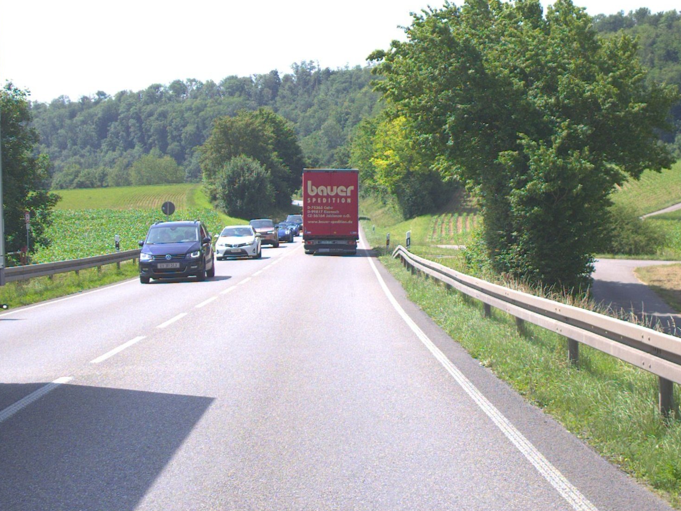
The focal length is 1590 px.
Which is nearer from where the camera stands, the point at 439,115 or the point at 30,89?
the point at 30,89

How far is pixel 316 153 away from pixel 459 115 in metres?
25.9

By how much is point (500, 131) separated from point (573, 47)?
140 inches

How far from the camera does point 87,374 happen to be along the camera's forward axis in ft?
52.8

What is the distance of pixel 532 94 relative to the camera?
45.1 metres

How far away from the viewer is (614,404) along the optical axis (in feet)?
39.8

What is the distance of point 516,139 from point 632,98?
3440 millimetres

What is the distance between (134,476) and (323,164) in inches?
2461

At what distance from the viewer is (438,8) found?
4879cm

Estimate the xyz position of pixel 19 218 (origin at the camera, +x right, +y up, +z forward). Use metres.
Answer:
(-3.15, 0.36, 15.49)

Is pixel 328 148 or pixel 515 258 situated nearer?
pixel 515 258

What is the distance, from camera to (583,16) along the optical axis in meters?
46.2

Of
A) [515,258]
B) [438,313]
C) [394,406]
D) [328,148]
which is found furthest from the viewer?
[328,148]

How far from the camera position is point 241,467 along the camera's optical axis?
9965mm

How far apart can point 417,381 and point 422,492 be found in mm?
6447

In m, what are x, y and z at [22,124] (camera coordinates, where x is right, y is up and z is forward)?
(-3.18, 1.30, 15.83)

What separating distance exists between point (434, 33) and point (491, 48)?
7.68ft

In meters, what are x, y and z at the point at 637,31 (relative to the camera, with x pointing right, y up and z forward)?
(8.57, 6.44, 46.12)

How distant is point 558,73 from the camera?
154 ft

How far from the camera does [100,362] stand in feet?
56.5

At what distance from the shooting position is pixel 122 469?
32.4 feet

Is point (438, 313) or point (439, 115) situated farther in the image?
point (439, 115)

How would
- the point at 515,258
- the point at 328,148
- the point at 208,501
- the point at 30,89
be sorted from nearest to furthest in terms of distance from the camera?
the point at 208,501 < the point at 30,89 < the point at 515,258 < the point at 328,148
